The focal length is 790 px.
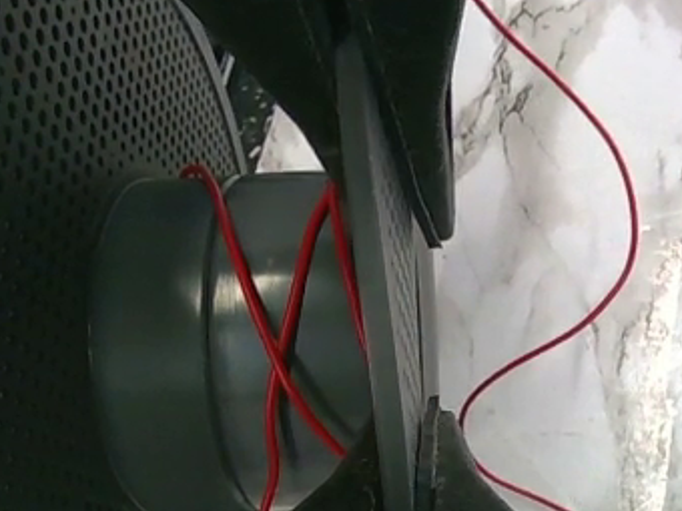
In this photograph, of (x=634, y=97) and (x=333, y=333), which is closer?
(x=333, y=333)

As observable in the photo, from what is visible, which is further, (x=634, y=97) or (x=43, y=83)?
(x=634, y=97)

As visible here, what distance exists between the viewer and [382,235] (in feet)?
0.332

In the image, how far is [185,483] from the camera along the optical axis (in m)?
0.162

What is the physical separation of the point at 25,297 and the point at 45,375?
1.4 cm

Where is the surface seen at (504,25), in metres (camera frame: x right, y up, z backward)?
(0.069, 0.097, -0.335)

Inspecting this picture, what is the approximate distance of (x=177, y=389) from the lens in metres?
0.156

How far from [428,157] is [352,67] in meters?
0.026

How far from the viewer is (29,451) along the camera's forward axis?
134mm

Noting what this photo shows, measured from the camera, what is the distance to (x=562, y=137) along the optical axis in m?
0.311

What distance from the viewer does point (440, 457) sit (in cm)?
11.5

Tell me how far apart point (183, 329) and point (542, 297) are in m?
0.168

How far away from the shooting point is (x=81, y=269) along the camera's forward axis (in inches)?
6.18

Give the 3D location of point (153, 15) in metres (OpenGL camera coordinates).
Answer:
(-0.040, 0.052, -0.182)

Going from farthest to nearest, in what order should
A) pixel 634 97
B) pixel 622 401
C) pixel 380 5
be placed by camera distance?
pixel 634 97 > pixel 622 401 > pixel 380 5

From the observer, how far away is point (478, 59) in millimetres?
332

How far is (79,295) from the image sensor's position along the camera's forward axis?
15.5cm

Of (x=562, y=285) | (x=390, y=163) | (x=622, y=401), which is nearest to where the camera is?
(x=390, y=163)

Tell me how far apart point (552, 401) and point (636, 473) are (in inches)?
1.52

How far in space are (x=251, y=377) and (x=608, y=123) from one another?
210 millimetres

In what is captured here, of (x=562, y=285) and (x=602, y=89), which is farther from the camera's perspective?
(x=602, y=89)

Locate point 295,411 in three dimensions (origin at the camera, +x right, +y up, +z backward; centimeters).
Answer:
(-0.9, -3.1, -15.7)

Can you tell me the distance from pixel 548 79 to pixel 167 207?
20.3 cm
